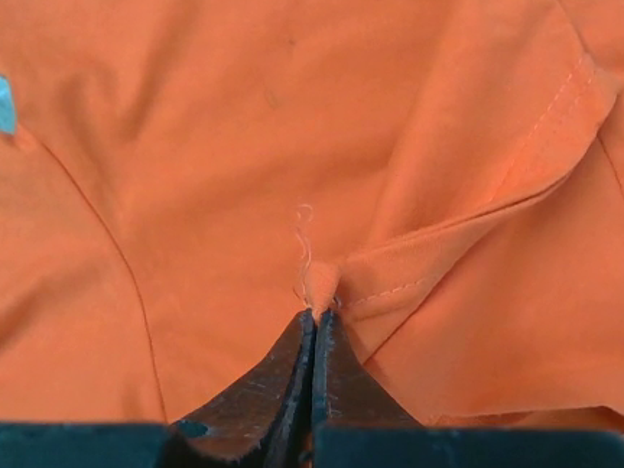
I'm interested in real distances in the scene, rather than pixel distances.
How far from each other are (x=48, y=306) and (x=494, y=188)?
19.8 centimetres

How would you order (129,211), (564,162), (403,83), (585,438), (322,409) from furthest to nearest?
(129,211) → (403,83) → (564,162) → (322,409) → (585,438)

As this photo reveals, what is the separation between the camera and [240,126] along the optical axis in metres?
0.239

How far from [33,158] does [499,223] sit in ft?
0.626

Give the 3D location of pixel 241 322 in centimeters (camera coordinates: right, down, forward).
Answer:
(-3.0, 3.8, 24.1)

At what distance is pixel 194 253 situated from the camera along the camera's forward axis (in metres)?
0.244

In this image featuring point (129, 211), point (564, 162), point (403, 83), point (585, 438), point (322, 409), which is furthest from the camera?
point (129, 211)

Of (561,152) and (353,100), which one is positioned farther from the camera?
(353,100)

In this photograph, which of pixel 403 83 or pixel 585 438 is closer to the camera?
pixel 585 438

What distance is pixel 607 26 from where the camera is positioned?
20.5 centimetres

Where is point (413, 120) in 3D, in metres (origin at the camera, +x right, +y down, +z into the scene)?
(0.037, -0.041, 0.204)

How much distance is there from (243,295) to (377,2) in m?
0.131

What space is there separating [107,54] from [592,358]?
0.756 feet

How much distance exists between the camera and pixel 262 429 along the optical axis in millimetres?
75

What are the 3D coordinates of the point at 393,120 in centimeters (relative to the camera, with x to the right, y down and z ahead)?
(3.3, -4.5, 22.7)

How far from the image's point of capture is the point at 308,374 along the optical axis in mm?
101

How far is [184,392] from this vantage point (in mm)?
247

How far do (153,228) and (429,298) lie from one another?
0.121 m

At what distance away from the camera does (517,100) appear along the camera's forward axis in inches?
8.05

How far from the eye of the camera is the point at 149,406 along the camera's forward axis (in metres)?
0.249

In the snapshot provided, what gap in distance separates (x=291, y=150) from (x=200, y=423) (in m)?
0.169

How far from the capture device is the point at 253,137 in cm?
23.8

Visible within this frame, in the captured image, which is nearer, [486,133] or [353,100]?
[486,133]
